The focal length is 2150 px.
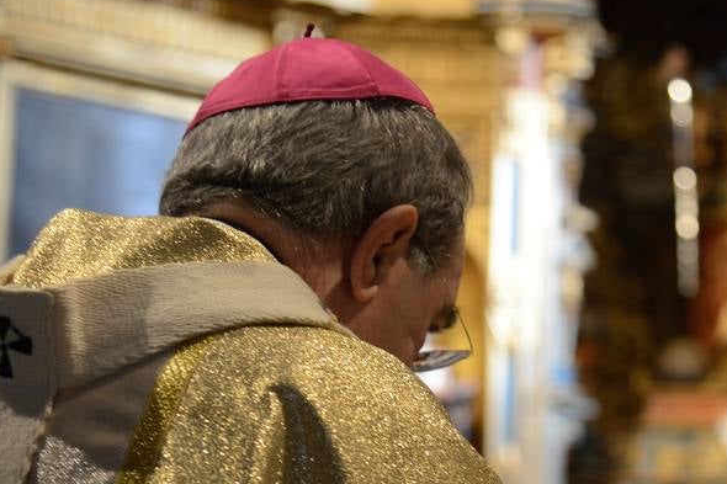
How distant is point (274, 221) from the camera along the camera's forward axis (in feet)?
6.96

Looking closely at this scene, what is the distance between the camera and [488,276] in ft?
28.8

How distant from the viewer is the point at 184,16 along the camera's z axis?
8.78m

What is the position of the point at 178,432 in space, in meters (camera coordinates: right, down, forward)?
(-0.16, 0.17, 1.91)

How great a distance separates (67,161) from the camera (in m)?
8.45

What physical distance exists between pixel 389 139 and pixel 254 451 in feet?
1.39

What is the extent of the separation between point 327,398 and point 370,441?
0.05 metres

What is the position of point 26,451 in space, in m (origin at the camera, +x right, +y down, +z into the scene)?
(-0.30, 0.19, 1.92)

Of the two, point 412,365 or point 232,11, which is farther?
point 232,11

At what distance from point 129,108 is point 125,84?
10cm

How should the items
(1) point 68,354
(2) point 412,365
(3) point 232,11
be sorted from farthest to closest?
1. (3) point 232,11
2. (2) point 412,365
3. (1) point 68,354

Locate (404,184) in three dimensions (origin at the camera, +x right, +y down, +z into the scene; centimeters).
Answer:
(4, -6, 216)

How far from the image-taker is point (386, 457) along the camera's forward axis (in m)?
1.90

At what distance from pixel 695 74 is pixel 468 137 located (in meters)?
1.38

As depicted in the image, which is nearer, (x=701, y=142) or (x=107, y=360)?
(x=107, y=360)

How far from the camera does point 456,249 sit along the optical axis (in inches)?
89.2

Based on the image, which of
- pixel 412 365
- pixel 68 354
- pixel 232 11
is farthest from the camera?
pixel 232 11

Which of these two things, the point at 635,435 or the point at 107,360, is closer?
the point at 107,360

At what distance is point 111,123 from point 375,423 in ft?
22.1

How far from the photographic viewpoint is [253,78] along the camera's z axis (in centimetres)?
222

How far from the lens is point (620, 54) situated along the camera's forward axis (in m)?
9.92

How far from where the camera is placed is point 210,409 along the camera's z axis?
192 centimetres

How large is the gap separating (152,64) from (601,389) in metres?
2.39
